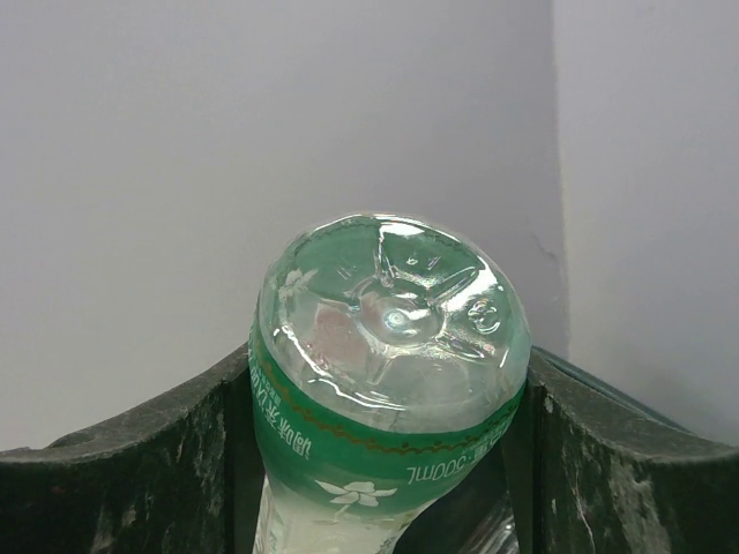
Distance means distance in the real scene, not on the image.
Input: What's the spatial distance between the point at (x=535, y=496) and the point at (x=259, y=357)? Use a full sentence.
Output: The distance separating the point at (x=535, y=496) and the point at (x=259, y=357) is roughly 63 millimetres.
Input: How far does the camera sit from the point at (x=407, y=451)? Use a full sentence.
Output: The camera is separated from the point at (x=407, y=451) by 92 millimetres.
Input: Is distance camera to the point at (x=327, y=462) smaller than 50 millimetres? (yes/no)
Output: No.
Input: The point at (x=259, y=357) — depth? Use a full sentence.
Output: The estimated depth of the point at (x=259, y=357) from the camera is 103 millimetres.
Input: Estimate the distance between the camera and the point at (x=632, y=252). Tell me briefly.
Output: The depth of the point at (x=632, y=252) is 439 millimetres.
